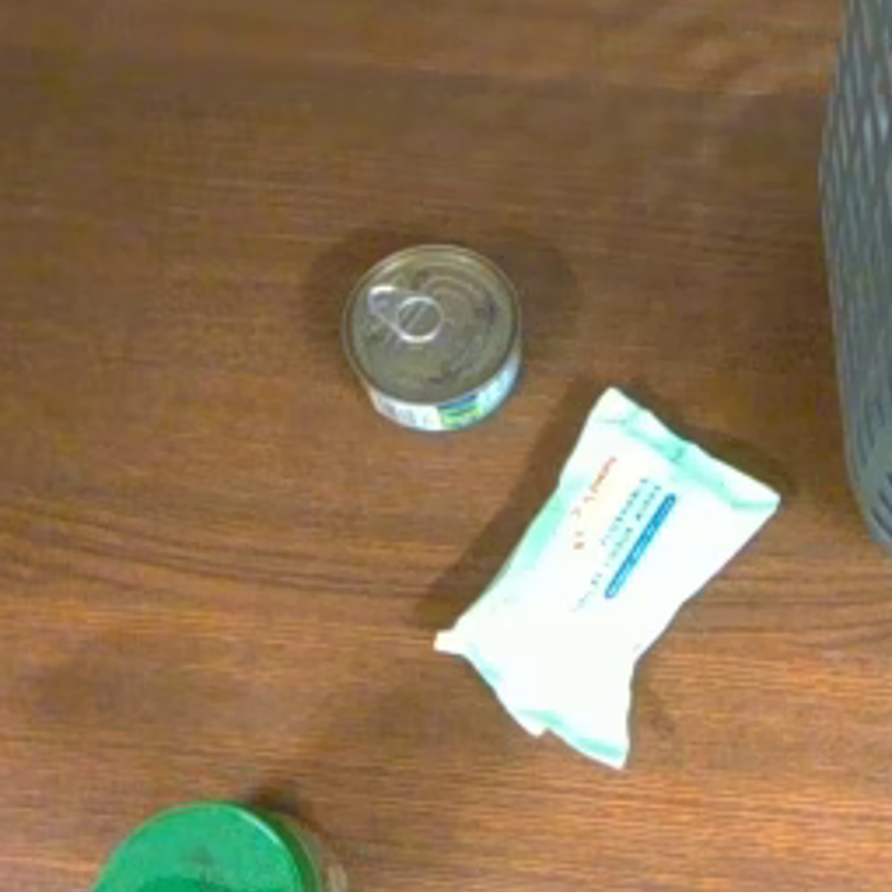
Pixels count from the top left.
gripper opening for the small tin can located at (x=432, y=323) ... 7.4 centimetres
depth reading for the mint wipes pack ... 44.9 centimetres
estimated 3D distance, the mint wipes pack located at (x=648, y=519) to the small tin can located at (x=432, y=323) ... 12.3 centimetres
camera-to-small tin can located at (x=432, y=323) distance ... 48.3 centimetres
